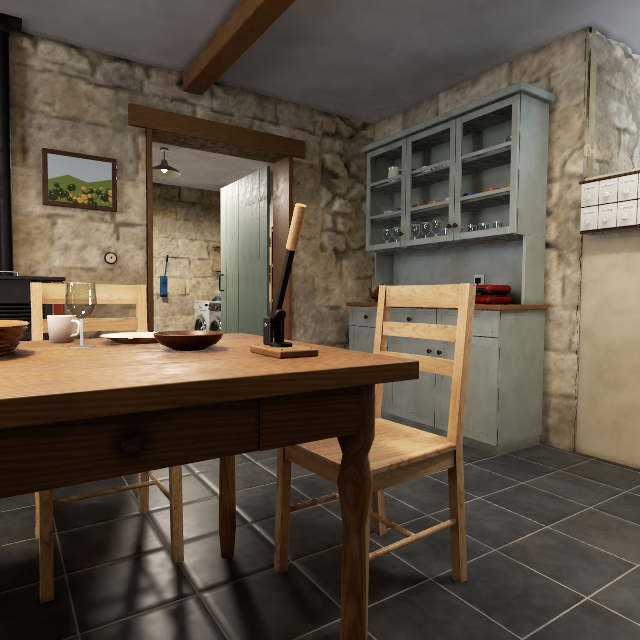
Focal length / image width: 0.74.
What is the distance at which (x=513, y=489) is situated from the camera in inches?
89.47

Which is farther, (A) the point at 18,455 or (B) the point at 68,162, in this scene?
(B) the point at 68,162

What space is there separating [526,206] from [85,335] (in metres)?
2.829

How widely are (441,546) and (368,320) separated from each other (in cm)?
209.7

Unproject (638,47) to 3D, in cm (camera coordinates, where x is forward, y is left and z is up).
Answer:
(295.4, -196.4, 168.0)

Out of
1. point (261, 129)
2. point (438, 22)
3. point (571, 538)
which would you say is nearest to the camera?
point (571, 538)

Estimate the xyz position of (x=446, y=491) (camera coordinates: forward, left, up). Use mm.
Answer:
(2243, -592, -803)

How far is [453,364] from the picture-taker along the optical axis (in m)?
1.511

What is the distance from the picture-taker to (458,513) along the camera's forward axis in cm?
149.7

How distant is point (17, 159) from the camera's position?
2836 millimetres

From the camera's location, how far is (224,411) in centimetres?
83.1

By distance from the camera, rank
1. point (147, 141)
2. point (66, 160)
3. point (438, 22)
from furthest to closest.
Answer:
point (147, 141), point (66, 160), point (438, 22)

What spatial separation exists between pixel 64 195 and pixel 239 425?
2709mm

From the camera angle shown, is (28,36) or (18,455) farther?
(28,36)

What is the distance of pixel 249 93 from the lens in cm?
362.6

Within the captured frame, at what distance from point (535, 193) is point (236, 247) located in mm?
2739

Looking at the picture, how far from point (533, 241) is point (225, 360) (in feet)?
8.027

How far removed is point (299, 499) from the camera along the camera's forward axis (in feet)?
7.027

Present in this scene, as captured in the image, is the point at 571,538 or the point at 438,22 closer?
the point at 571,538

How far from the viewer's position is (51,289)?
5.861 feet

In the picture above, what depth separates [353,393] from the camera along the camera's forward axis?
0.986m

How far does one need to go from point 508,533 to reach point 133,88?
3338 mm

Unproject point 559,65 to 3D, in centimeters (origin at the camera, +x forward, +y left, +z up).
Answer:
(286.9, -143.4, 152.4)
